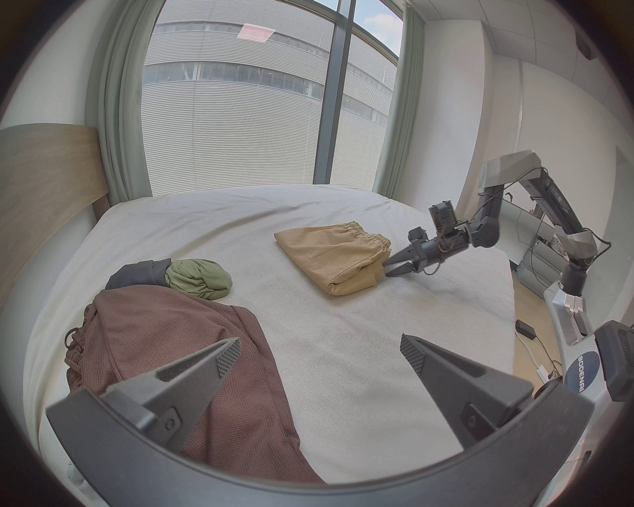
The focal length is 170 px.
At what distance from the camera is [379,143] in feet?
5.26

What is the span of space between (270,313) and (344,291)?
0.14 meters

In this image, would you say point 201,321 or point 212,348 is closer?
point 212,348

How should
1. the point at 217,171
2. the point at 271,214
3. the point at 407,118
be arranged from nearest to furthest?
1. the point at 271,214
2. the point at 217,171
3. the point at 407,118

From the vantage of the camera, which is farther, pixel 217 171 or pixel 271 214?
pixel 217 171

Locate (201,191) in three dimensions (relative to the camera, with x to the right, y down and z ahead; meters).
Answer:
(-0.704, -0.382, 0.885)

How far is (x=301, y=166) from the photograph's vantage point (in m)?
1.41

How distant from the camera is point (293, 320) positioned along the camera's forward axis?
0.27m

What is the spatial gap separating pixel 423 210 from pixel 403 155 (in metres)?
0.69

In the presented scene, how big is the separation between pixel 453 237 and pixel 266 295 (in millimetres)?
418

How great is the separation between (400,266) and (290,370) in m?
0.34

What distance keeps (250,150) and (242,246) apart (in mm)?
1024

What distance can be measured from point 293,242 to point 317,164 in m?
1.29

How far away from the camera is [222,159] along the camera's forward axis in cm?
99.7

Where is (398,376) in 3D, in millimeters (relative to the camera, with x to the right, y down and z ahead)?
(119, 179, 200)

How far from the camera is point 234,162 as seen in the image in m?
1.06

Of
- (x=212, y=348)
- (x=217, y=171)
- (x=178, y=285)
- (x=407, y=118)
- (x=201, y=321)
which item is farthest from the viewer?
(x=407, y=118)

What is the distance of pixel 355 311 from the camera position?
30.5 cm

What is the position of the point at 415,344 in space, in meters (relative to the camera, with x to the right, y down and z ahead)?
(0.051, 0.047, 0.075)

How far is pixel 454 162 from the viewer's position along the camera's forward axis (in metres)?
1.39

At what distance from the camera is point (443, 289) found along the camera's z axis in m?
0.39

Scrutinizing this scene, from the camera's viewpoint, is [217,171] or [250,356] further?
[217,171]

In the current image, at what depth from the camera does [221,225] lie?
0.51 m
